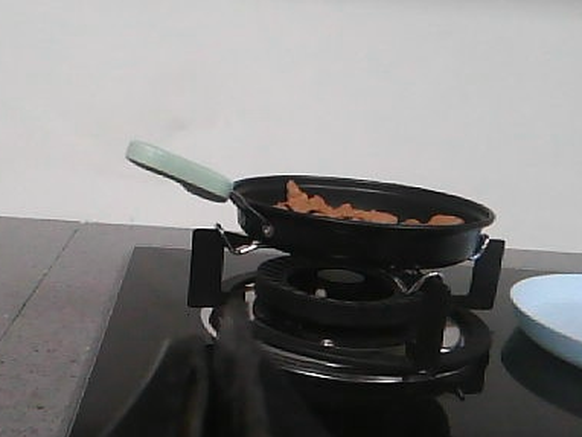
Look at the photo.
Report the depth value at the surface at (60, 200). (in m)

roughly 0.73 m

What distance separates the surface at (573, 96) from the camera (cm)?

roughly 76 cm

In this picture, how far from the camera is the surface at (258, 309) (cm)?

roughly 46 cm

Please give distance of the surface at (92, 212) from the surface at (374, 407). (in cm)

roughly 44 cm

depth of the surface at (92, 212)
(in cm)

roughly 74 cm

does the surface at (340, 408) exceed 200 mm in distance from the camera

yes

